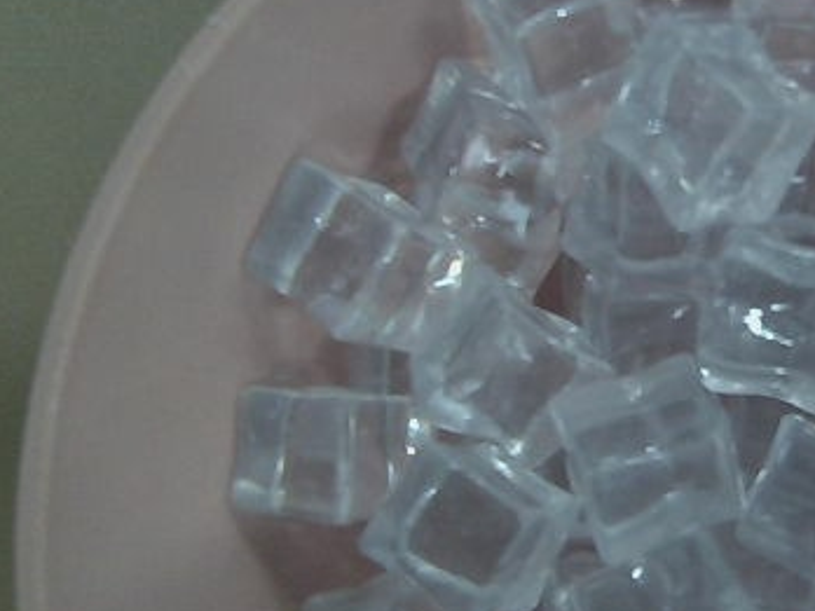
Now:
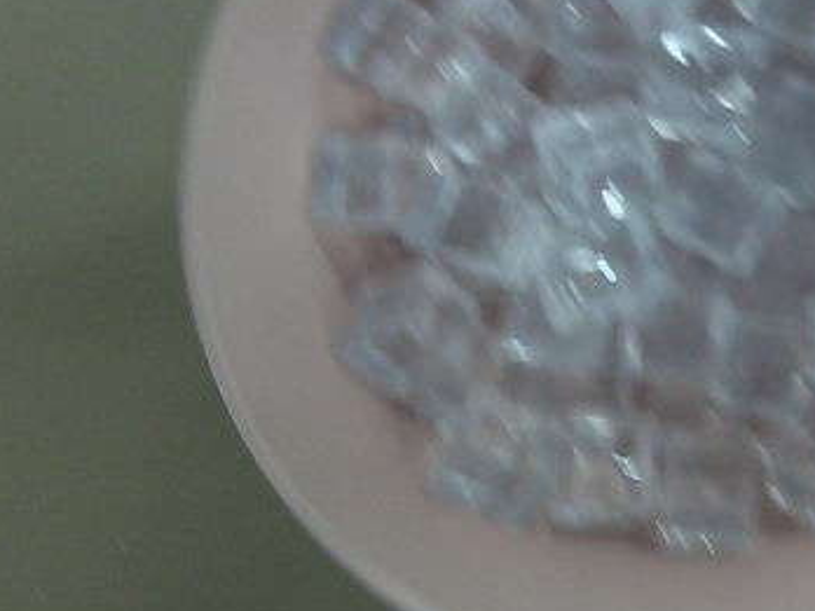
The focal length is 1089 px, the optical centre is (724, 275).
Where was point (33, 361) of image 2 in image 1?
out of view
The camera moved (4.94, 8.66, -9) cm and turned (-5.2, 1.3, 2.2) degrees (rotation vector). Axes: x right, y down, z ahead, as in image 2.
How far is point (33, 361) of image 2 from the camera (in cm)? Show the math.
In image 1: out of view, so can't triangulate
Depth by eye ≈ 32.1 cm
